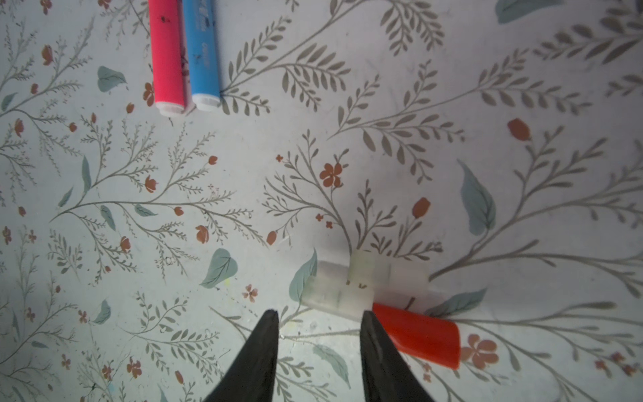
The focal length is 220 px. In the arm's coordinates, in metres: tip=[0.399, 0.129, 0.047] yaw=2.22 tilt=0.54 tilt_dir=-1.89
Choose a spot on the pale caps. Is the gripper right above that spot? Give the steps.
Pale caps: at (342, 289)
Going straight down, the gripper lands at: (335, 290)
Gap right in the image ≈ 0.004 m
Gap up in the image ≈ 0.001 m
Image right, in the arm's axes = (cos(yaw), sin(yaw)) = (cos(2.22), sin(2.22)) = (-0.605, 0.797)
Image up, in the arm's axes = (-sin(yaw), cos(yaw)) = (-0.797, -0.605)
Move = gap right × image right + gap up × image up = 0.004 × (-0.605, 0.797) + 0.001 × (-0.797, -0.605) = (-0.003, 0.003) m
New position = tip + move = (0.399, 0.129) + (-0.003, 0.003) = (0.396, 0.132) m
Distance to move = √((-0.003)² + 0.003²) = 0.004 m
Lined up (within 0.02 m)? 0.004 < 0.02, so yes
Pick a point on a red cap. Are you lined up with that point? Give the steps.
Red cap: at (423, 336)
Going straight down, the gripper lands at: (335, 290)
Gap right in the image ≈ 0.043 m
Gap up in the image ≈ -0.009 m
Image right, in the arm's axes = (cos(yaw), sin(yaw)) = (cos(2.22), sin(2.22)) = (-0.605, 0.797)
Image up, in the arm's axes = (-sin(yaw), cos(yaw)) = (-0.797, -0.605)
Move = gap right × image right + gap up × image up = 0.043 × (-0.605, 0.797) + (-0.009) × (-0.797, -0.605) = (-0.019, 0.040) m
New position = tip + move = (0.399, 0.129) + (-0.019, 0.040) = (0.380, 0.169) m
Distance to move = √((-0.019)² + 0.040²) = 0.044 m
Lined up (within 0.02 m)? 0.044 ≥ 0.02, so no
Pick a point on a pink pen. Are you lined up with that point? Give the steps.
Pink pen: at (166, 52)
Going straight down, the gripper lands at: (335, 290)
Gap right in the image ≈ -0.104 m
Gap up in the image ≈ 0.132 m
Image right, in the arm's axes = (cos(yaw), sin(yaw)) = (cos(2.22), sin(2.22)) = (-0.605, 0.797)
Image up, in the arm's axes = (-sin(yaw), cos(yaw)) = (-0.797, -0.605)
Move = gap right × image right + gap up × image up = -0.104 × (-0.605, 0.797) + 0.132 × (-0.797, -0.605) = (-0.042, -0.163) m
New position = tip + move = (0.399, 0.129) + (-0.042, -0.163) = (0.357, -0.034) m
Distance to move = √((-0.042)² + (-0.163)²) = 0.168 m
Lined up (within 0.02 m)? 0.168 ≥ 0.02, so no
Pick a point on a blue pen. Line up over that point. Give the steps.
Blue pen: at (202, 52)
Going straight down, the gripper lands at: (335, 290)
Gap right in the image ≈ -0.076 m
Gap up in the image ≈ 0.127 m
Image right, in the arm's axes = (cos(yaw), sin(yaw)) = (cos(2.22), sin(2.22)) = (-0.605, 0.797)
Image up, in the arm's axes = (-sin(yaw), cos(yaw)) = (-0.797, -0.605)
Move = gap right × image right + gap up × image up = -0.076 × (-0.605, 0.797) + 0.127 × (-0.797, -0.605) = (-0.055, -0.137) m
New position = tip + move = (0.399, 0.129) + (-0.055, -0.137) = (0.344, -0.008) m
Distance to move = √((-0.055)² + (-0.137)²) = 0.148 m
Lined up before moving (within 0.02 m)? 0.148 ≥ 0.02, so no
